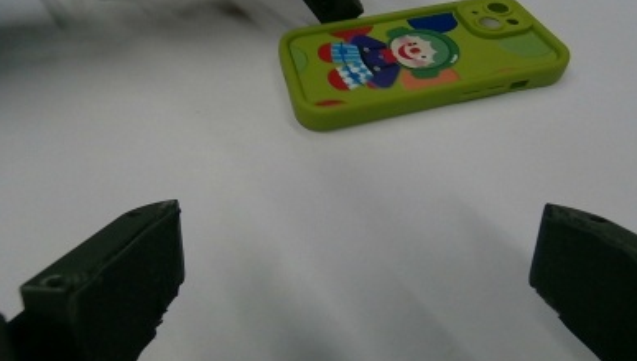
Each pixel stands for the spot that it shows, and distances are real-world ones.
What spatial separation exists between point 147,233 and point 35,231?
0.125 m

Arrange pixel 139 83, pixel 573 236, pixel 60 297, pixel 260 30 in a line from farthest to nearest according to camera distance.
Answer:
pixel 260 30
pixel 139 83
pixel 573 236
pixel 60 297

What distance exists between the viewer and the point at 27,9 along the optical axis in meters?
0.275

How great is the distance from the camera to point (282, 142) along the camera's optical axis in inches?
7.03

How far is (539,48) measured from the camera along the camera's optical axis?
0.193 m

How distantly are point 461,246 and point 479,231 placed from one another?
1.1 centimetres

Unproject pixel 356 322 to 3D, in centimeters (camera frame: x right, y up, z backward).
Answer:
(1.3, -5.0, -12.6)

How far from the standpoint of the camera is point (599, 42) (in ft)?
0.687

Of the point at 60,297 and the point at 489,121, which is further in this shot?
the point at 489,121

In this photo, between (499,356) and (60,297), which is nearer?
(60,297)

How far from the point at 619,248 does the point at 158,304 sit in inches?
3.61

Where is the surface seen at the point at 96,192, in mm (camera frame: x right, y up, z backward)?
(-105, -5, -169)

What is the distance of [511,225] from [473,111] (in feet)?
0.217

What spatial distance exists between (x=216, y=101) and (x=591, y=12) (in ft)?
0.795

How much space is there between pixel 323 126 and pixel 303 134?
1.1 centimetres

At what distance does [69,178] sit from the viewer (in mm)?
174

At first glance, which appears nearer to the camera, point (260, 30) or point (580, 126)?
point (580, 126)

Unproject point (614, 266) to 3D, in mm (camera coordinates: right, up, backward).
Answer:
(57, -16, -67)

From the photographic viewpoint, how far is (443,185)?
15.7cm

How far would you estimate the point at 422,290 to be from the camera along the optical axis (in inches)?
5.14

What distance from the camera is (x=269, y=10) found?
25.3 centimetres

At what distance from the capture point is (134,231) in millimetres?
71

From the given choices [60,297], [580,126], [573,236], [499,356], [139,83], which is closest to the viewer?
[60,297]
